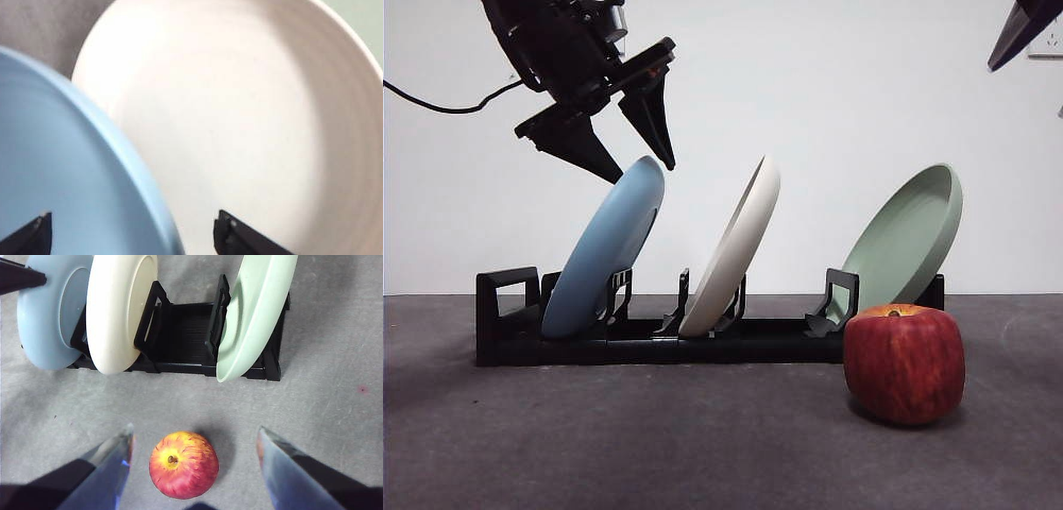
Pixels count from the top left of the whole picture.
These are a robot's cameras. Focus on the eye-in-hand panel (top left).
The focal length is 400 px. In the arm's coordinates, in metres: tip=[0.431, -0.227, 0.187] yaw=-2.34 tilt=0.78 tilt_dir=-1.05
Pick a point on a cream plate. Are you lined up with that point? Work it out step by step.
Cream plate: at (259, 127)
Going straight down, the gripper lands at: (104, 247)
Offset right in the picture ≈ 0.083 m
Offset up in the picture ≈ 0.065 m
Picture right, in the arm's axes = (cos(yaw), sin(yaw)) = (cos(-2.34), sin(-2.34)) = (-0.696, -0.718)
Picture up, in the arm's axes = (-sin(yaw), cos(yaw)) = (0.718, -0.696)
Move = offset right × picture right + offset up × picture up = 0.083 × (-0.696, -0.718) + 0.065 × (0.718, -0.696) = (-0.011, -0.105) m
New position = tip + move = (0.431, -0.227) + (-0.011, -0.105) = (0.420, -0.332) m
Distance to move = √((-0.011)² + (-0.105)²) = 0.106 m
Lined up (within 0.02 m)? 0.106 ≥ 0.02, so no
